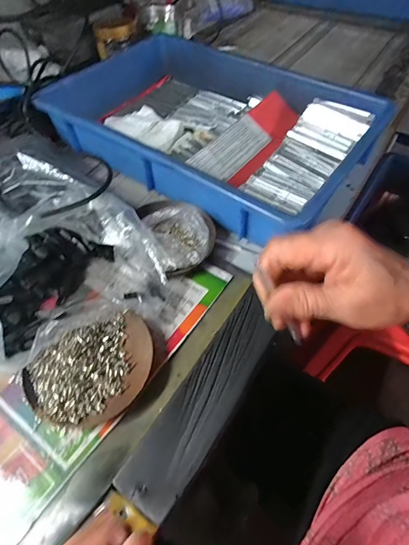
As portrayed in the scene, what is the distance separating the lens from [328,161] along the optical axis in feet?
1.500

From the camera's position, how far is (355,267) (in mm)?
208

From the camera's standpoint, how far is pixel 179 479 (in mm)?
264

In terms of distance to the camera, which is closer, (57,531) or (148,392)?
(57,531)

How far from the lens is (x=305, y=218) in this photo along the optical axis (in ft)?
1.118

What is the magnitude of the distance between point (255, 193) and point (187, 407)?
0.885 ft

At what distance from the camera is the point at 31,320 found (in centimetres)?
34.9

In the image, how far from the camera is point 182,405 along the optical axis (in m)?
0.297

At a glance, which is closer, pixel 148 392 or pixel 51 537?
pixel 51 537

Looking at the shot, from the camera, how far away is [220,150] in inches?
18.34

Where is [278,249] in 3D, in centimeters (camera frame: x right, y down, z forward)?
(4.7, -1.5, 21.7)

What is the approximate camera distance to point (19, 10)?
57.3 cm

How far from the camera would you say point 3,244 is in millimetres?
314

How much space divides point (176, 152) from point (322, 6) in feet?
2.591

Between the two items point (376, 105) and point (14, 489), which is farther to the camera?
point (376, 105)

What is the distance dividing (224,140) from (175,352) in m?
0.303

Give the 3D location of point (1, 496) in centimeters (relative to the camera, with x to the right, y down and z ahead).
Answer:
(-17.0, 18.7, 28.5)

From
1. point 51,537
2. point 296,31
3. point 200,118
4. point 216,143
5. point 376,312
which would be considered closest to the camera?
point 376,312

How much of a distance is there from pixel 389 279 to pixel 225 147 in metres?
0.326

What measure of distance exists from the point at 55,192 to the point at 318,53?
0.713 m

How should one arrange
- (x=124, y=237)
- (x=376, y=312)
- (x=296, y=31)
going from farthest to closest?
(x=296, y=31) > (x=124, y=237) > (x=376, y=312)

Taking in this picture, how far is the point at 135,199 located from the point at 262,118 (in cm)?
26.0

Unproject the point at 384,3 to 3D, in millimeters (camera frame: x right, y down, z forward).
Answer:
(470, -702, 890)
